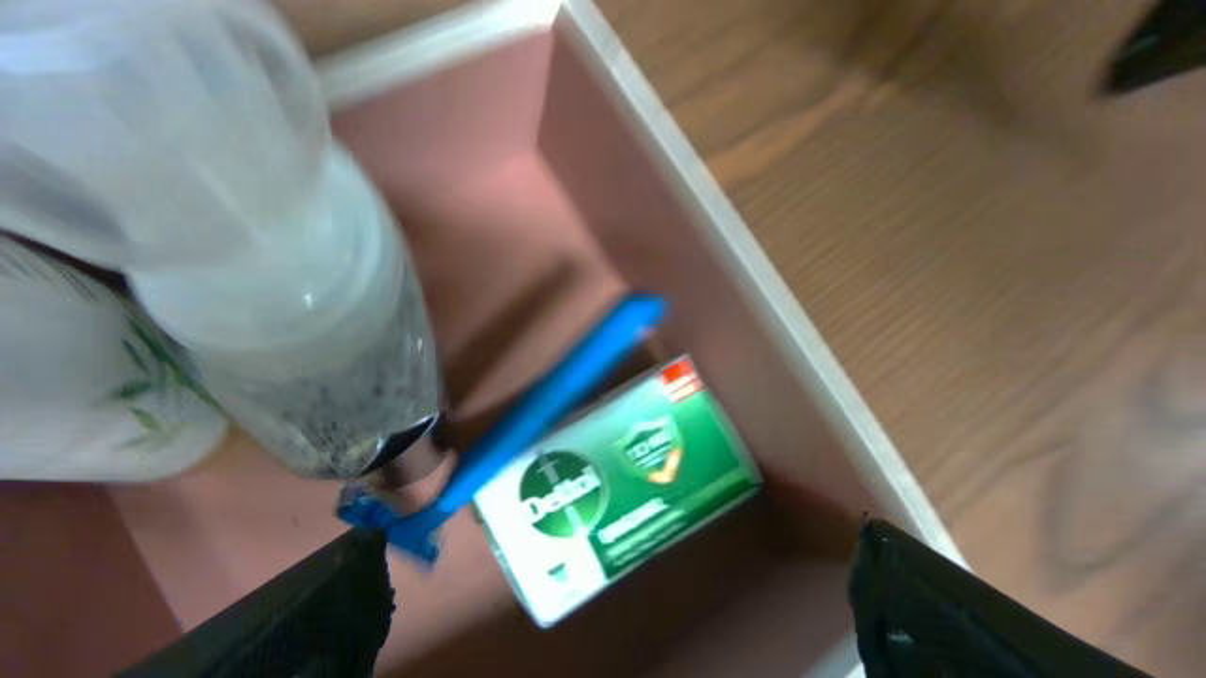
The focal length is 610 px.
[request] the green soap packet broader than 9 cm
Yes or no?
[reply] no
[request] Estimate the physical length of the green soap packet from the picture. Give it in centimetres.
[reply] 8.9
